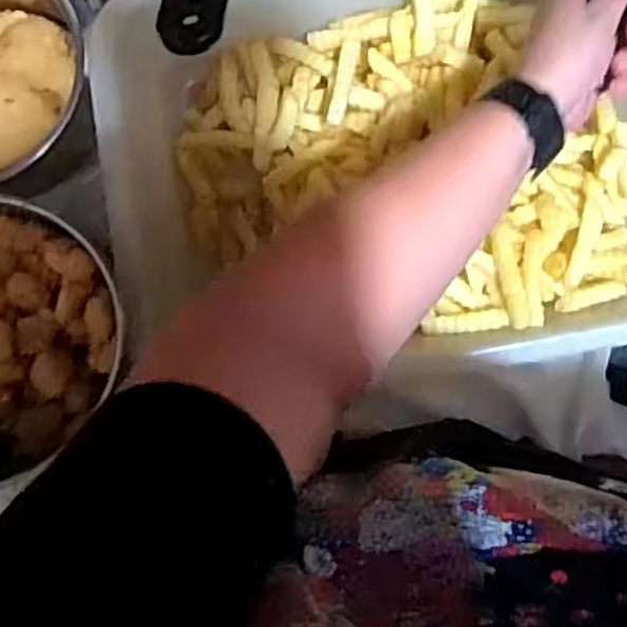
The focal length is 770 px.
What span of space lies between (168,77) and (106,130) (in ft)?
0.20

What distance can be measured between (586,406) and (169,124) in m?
0.37

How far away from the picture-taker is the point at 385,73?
0.54 meters

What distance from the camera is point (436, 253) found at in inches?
15.10

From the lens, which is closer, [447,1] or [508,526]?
[508,526]

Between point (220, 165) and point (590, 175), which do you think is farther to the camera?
point (220, 165)

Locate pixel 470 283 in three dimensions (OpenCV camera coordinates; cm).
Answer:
(10.9, -2.1, 52.5)

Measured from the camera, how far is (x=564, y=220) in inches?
20.32

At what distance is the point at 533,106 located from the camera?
404mm

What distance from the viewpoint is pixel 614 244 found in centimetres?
54.3

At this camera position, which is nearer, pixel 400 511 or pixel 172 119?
pixel 400 511

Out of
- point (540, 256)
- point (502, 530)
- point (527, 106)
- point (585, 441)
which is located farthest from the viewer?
point (585, 441)

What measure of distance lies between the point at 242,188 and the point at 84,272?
0.451 feet

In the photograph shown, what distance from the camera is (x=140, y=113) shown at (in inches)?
21.40

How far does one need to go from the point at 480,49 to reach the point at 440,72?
4.3cm

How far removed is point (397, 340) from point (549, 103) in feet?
0.51

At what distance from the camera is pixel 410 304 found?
0.38m

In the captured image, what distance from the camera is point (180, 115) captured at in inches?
22.19

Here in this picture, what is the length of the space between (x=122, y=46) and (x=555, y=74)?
0.29 meters

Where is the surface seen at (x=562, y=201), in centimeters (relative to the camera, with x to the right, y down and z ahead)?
(17.4, -7.8, 52.0)

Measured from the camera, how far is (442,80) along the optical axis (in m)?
0.53

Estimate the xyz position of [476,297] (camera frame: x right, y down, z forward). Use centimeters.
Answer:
(11.3, -1.2, 52.6)

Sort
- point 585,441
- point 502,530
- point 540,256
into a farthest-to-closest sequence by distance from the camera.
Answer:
point 585,441
point 540,256
point 502,530
